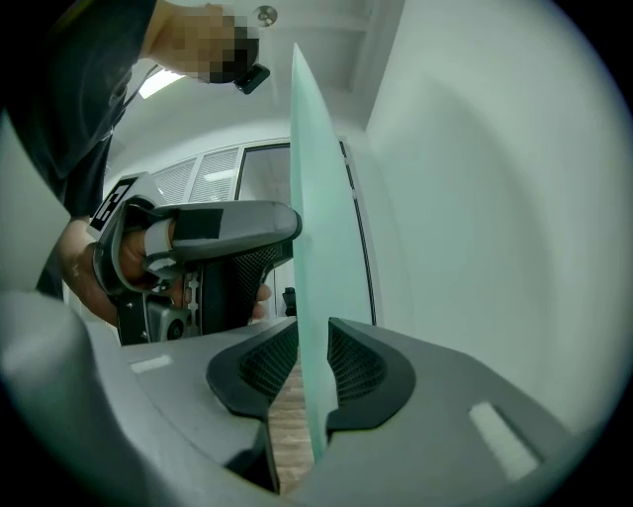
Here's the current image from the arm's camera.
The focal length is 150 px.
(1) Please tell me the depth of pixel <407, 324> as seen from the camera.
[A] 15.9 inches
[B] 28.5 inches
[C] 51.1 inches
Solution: [B] 28.5 inches
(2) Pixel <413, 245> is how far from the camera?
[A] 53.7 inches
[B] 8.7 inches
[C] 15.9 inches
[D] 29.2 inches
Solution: [D] 29.2 inches
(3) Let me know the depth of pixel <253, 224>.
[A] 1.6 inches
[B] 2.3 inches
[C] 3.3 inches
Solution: [C] 3.3 inches
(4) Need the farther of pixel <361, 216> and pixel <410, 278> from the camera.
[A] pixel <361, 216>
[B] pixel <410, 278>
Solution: [A] pixel <361, 216>
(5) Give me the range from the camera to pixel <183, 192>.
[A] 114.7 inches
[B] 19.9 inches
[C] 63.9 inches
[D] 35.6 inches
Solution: [D] 35.6 inches
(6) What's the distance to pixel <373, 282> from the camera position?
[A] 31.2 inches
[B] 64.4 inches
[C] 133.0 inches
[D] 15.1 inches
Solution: [A] 31.2 inches
